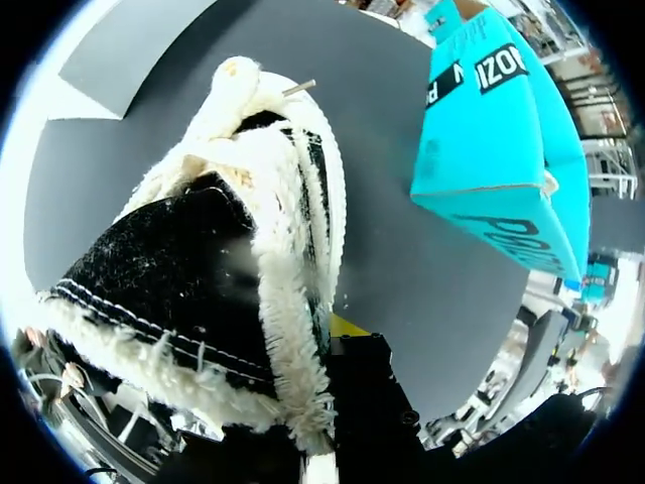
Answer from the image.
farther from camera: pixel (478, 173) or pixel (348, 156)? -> Pixel (348, 156)
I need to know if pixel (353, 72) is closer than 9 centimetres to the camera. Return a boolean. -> False
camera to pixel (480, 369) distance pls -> 31.1 centimetres
